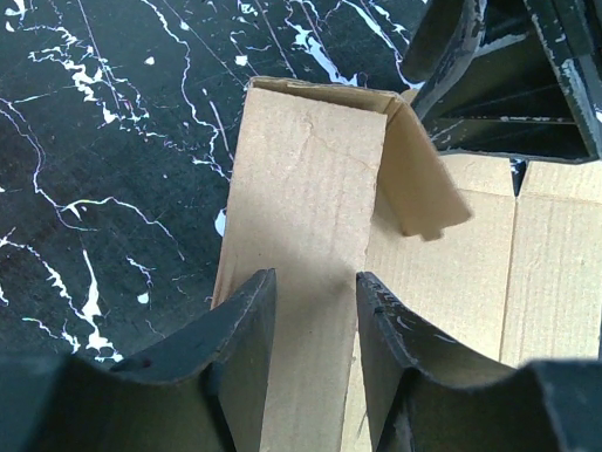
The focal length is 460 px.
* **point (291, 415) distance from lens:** 0.145 m.
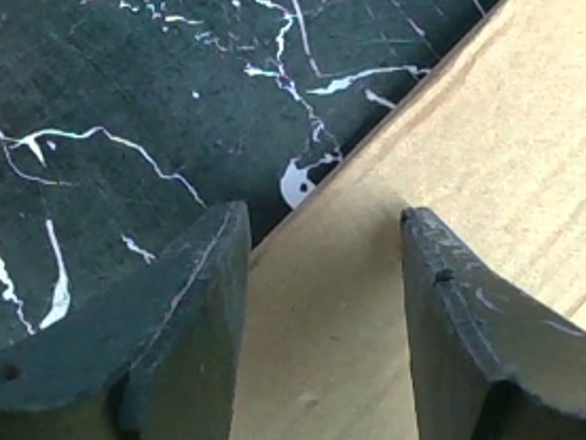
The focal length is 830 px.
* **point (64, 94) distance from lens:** 0.242 m.
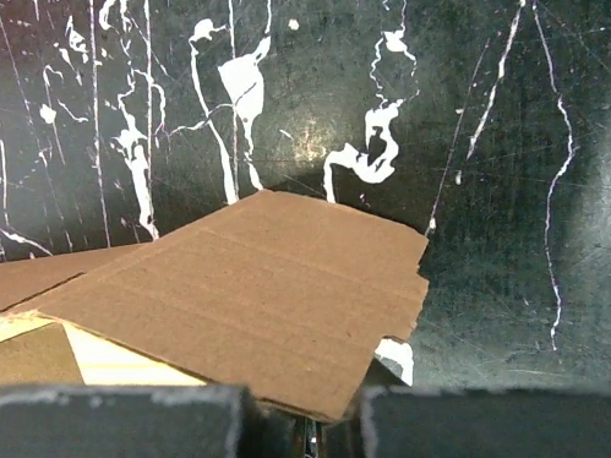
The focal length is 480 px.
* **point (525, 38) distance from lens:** 0.112 m.
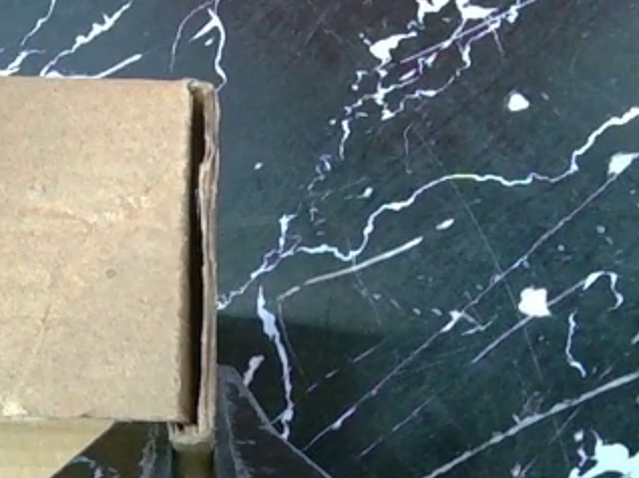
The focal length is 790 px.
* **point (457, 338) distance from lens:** 0.176 m.
